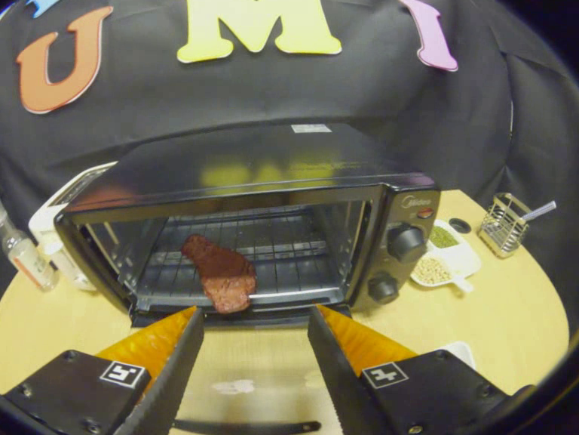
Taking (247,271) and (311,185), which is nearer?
(311,185)

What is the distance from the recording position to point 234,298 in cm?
22.2

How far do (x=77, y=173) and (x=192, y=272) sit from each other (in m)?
0.442

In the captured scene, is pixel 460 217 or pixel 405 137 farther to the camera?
pixel 405 137

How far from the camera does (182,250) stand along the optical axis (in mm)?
277

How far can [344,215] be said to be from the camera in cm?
25.3

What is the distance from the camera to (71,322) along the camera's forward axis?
0.688 feet

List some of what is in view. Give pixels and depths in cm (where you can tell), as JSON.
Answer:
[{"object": "meat", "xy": [223, 274], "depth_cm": 24.6}, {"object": "tabletop", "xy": [510, 318]}, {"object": "toaster oven", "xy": [253, 236], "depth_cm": 34.2}]

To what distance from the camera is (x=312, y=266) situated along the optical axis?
0.294 m

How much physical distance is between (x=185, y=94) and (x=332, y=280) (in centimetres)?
46.9

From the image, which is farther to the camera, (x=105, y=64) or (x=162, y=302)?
(x=105, y=64)

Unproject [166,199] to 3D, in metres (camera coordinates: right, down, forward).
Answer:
(-0.083, -0.014, 0.149)

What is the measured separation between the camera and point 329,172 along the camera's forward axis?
7.21 inches

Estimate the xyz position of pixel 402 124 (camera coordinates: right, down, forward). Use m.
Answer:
(0.295, -0.263, 0.524)

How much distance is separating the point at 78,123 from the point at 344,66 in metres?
0.614

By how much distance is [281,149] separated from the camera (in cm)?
23.4

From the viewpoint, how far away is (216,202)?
0.153 metres

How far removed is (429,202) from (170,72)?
1.686 ft
